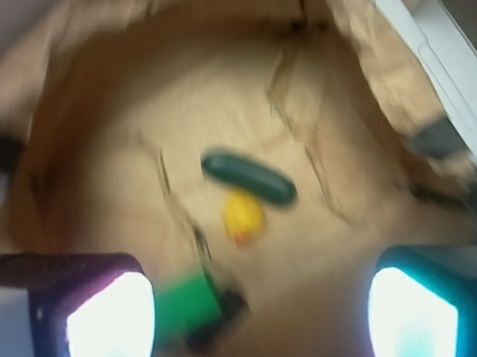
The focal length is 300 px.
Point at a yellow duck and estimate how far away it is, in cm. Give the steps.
Pixel: (243, 214)
Opposite edges: (224, 223), (262, 210)
Span in pixels = sqrt((262 - 224)^2 + (223 - 210)^2) = 40 px
True span: about 2.9 cm
Distance from the camera = focal length * true span / span in pixels = 300 * 2.9 / 40 = 21.8 cm
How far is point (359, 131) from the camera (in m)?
0.232
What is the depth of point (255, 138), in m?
0.236
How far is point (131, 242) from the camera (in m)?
0.224
